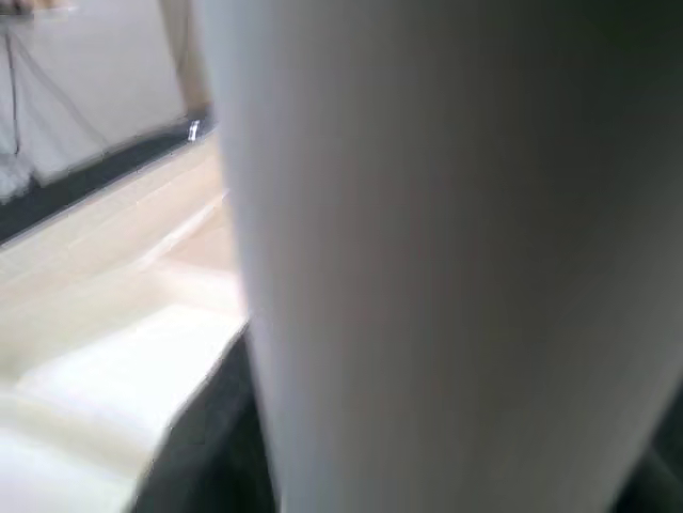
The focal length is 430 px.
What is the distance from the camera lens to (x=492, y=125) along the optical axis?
4.0 cm

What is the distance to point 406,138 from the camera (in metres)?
0.042

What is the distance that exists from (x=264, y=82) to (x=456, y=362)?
37 mm

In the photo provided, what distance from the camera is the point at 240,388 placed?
62mm

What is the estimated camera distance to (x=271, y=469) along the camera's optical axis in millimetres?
65

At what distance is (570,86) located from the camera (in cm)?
3.9

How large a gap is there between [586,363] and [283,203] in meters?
0.039

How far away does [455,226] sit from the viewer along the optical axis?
43 millimetres

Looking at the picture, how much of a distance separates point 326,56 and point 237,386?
0.046m

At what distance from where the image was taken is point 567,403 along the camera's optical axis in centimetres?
5.1

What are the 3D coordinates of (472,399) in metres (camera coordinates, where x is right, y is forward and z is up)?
(0.015, 0.051, -0.017)

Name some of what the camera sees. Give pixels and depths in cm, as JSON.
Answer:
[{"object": "tube", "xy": [448, 257], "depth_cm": 4.5}]

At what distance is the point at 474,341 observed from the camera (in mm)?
48

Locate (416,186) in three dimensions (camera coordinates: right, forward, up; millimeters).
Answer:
(7, 43, 6)
